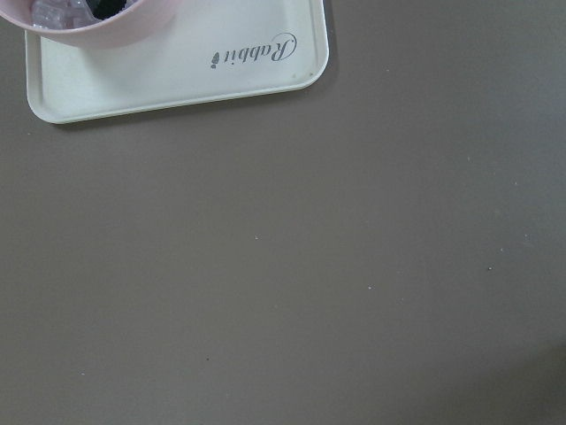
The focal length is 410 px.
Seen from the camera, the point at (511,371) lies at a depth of 35.8 centimeters.
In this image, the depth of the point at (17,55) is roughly 43.1 centimeters.
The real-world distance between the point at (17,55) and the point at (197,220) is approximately 26.5 centimeters.
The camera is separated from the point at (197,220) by 39.8 centimeters.
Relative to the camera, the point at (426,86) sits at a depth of 38.8 centimeters.
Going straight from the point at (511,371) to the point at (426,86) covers 26.7 centimeters.
